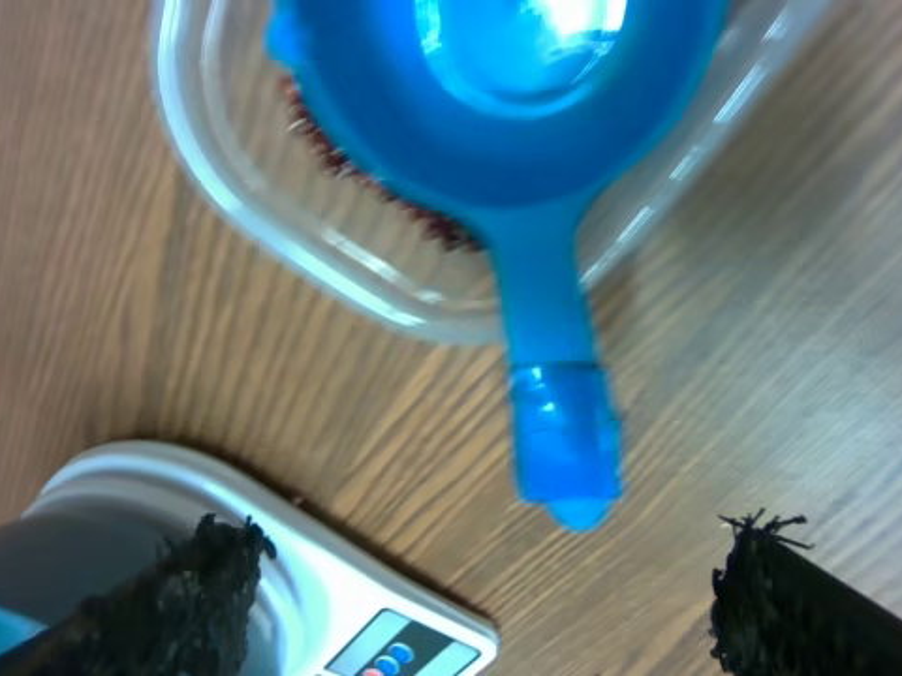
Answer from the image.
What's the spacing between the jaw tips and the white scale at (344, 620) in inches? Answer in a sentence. The white scale is 9.0 inches away.
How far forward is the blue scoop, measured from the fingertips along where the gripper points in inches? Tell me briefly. Roughly 3.9 inches ahead of the tips.
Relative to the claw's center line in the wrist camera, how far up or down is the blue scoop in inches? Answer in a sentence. I'd say 2.4 inches up.
